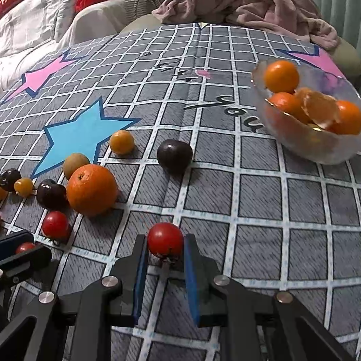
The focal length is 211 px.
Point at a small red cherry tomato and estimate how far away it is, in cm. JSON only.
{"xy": [164, 239], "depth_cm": 11.2}
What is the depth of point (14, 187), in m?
0.173
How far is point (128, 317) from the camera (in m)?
0.061
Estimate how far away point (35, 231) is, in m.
0.159
